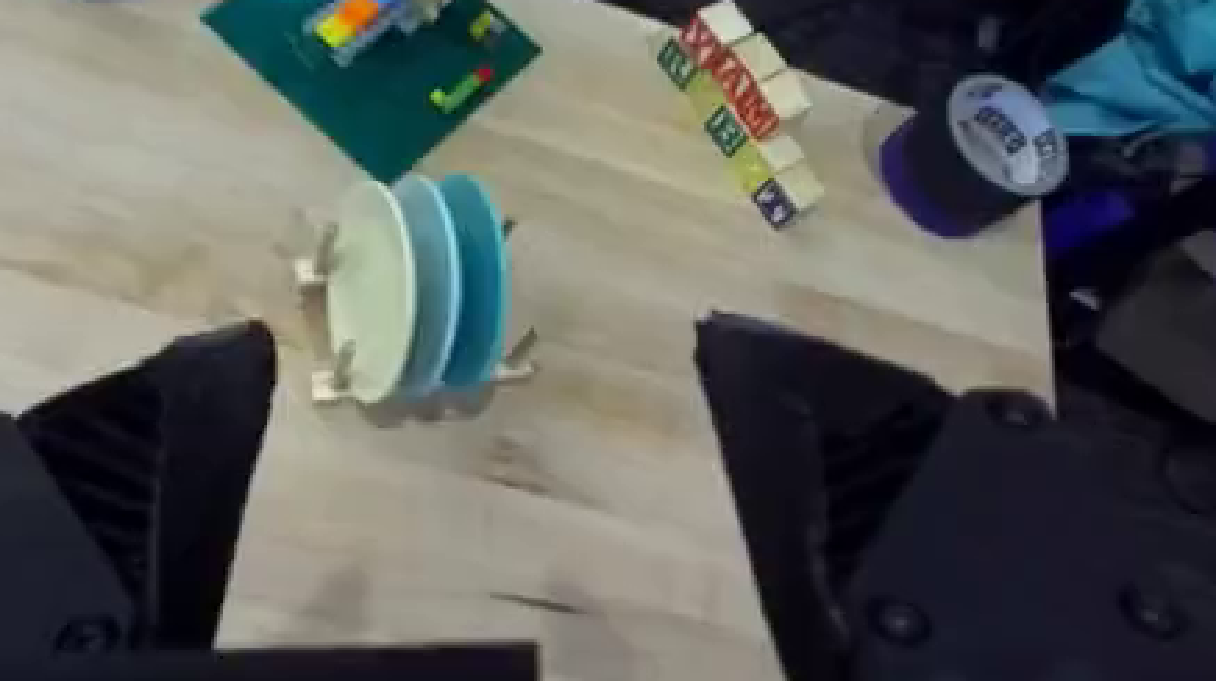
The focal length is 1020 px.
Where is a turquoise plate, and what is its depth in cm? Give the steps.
Pixel: (477, 351)
Opposite edges: (471, 178), (477, 384)
Span in the image = sqrt((477 - 471)**2 + (384 - 178)**2) = 206 px
Actual span ~ 10.5 cm
Distance = focal length * actual span / span in the image = 1020 * 10.5 / 206 = 52.0 cm
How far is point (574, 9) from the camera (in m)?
0.721
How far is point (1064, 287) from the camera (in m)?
1.691
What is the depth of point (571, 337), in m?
0.617
